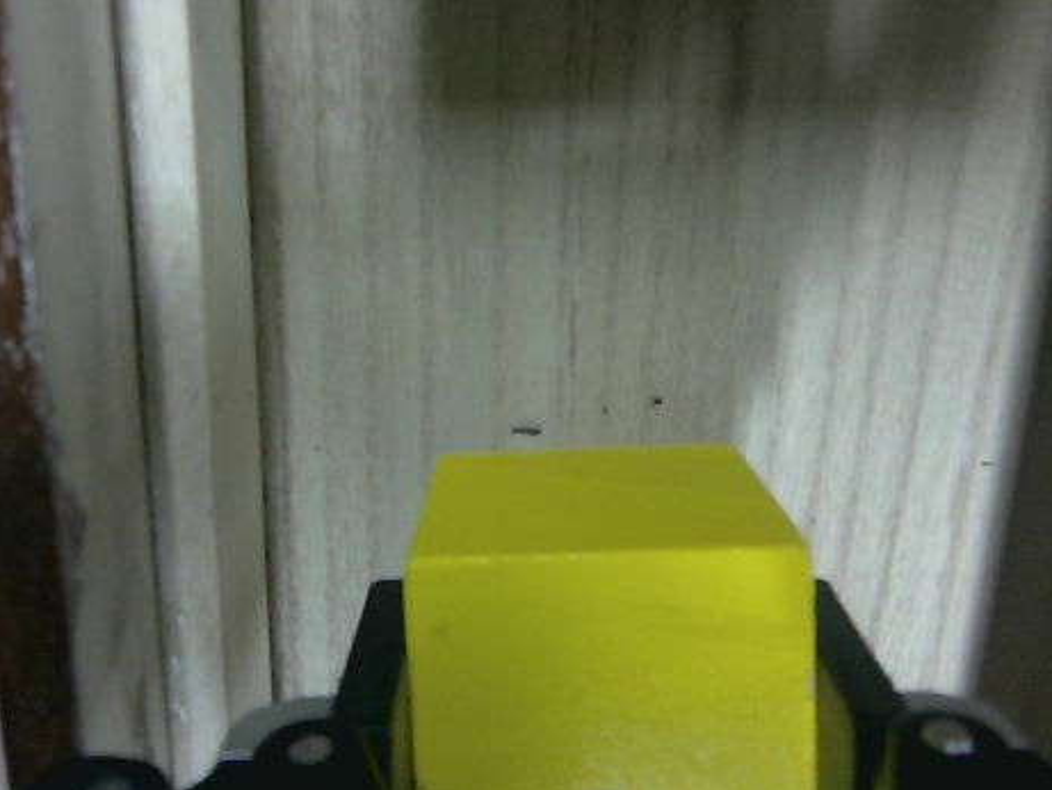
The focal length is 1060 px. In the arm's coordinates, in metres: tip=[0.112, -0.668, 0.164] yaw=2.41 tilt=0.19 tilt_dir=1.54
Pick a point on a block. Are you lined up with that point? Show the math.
Block: pixel (605, 619)
Where the gripper would land: (597, 637)
Gap right in the picture: about -0.003 m
Gap up in the picture: about 0.017 m
Picture right, in the arm's axes = (cos(yaw), sin(yaw)) = (cos(2.41), sin(2.41)) = (-0.744, 0.668)
Picture up, in the arm's axes = (-sin(yaw), cos(yaw)) = (-0.668, -0.744)
Move = gap right * picture right + gap up * picture up = -0.003 * (-0.744, 0.668) + 0.017 * (-0.668, -0.744) = (-0.009, -0.015) m
New position = tip + move = (0.112, -0.668) + (-0.009, -0.015) = (0.103, -0.683) m
Length of the move = sqrt((-0.009)^2 + (-0.015)^2) = 0.017 m
Lined up (within 0.02 m)? 0.017 < 0.02, so yes
